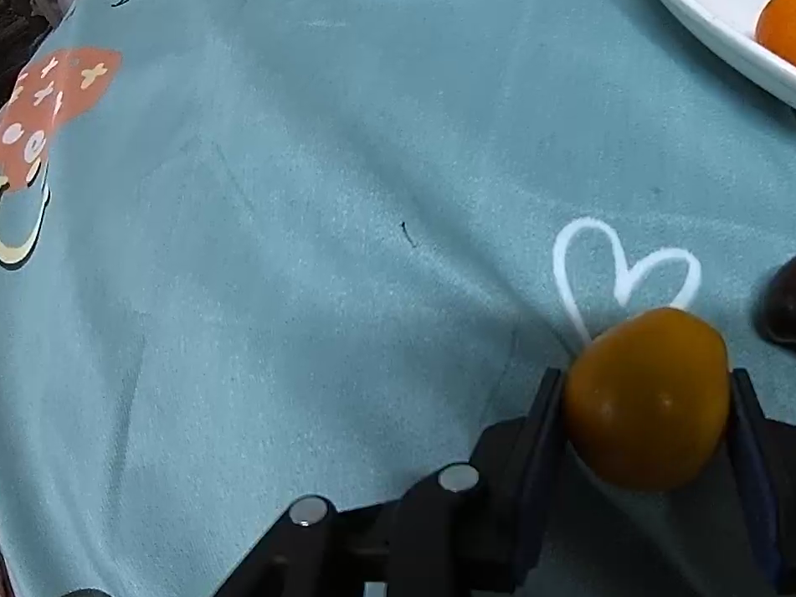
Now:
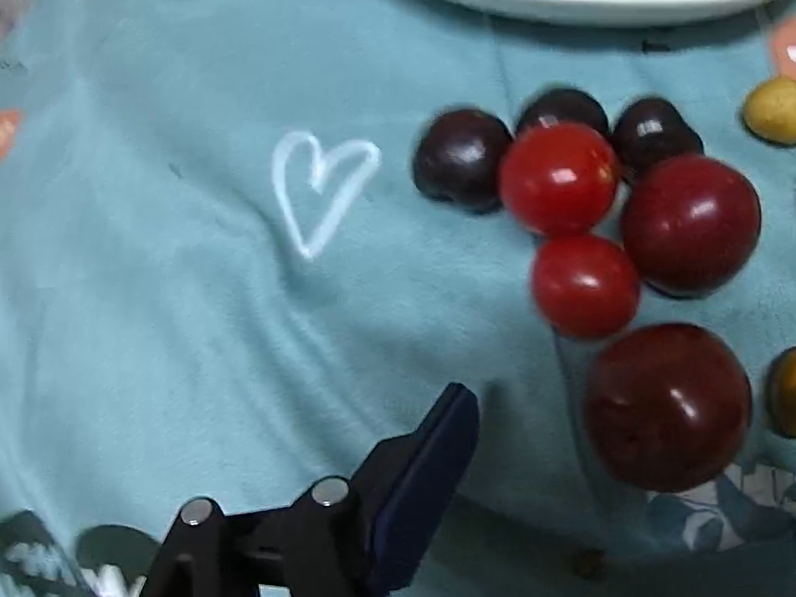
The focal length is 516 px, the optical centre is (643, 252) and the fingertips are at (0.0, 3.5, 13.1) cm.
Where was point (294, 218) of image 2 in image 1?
[587, 330]
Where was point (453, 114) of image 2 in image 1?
out of view
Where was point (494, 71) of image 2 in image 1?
out of view
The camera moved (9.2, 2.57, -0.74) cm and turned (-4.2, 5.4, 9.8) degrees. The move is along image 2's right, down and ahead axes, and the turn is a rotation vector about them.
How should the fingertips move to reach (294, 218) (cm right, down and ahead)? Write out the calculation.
Same point in image 1: (587, 330)
Lens distortion: too large to triangulate
Depth by eye ≈ 14.2 cm
Right of the camera ≈ -11.6 cm
Down from the camera ≈ -1.1 cm
Offset = (right, down, depth) - fingertips = (-11.6, -1.1, 14.2) - (0.0, 3.5, 13.1) = (-11.6, -4.6, 1.1) cm
Is that point where the fingertips would close? no
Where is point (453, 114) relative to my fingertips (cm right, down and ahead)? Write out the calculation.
Same point in image 1: out of view, so can't triangulate
Depth by eye ≈ 14.3 cm
Right of the camera ≈ -5.7 cm
Down from the camera ≈ -4.1 cm
Offset = (right, down, depth) - fingertips = (-5.7, -4.1, 14.3) - (0.0, 3.5, 13.1) = (-5.7, -7.6, 1.2) cm
Is that point where the fingertips would close? no
